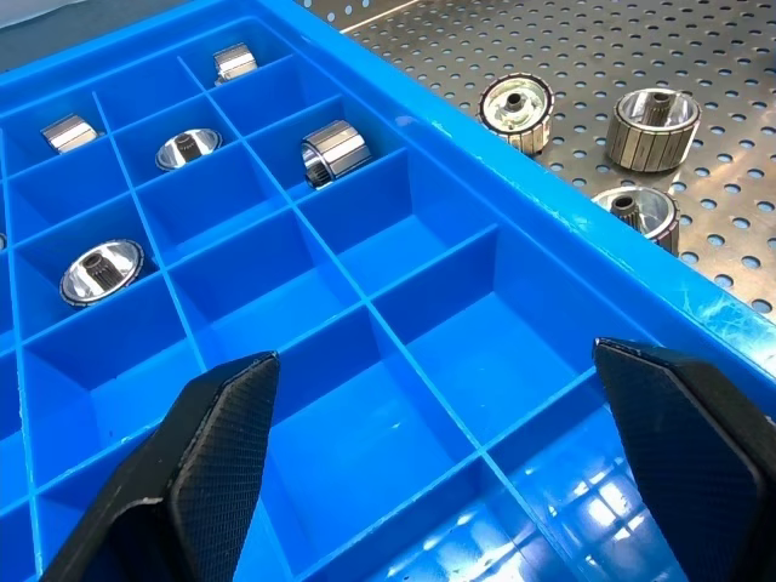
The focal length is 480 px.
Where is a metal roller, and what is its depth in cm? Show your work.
Location: (652, 126)
Opposite edges: (640, 171), (665, 89)
Apparent size = sqrt((665 - 640)**2 + (171 - 89)**2) = 86 px
True size ~ 4.8 cm
Distance from the camera = focal length * true size / apparent size = 480 * 4.8 / 86 = 26.8 cm
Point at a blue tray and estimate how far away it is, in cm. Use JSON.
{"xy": [432, 294], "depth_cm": 18.3}
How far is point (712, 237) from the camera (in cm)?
25.2
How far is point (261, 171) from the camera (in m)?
0.221
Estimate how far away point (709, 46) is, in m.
0.345
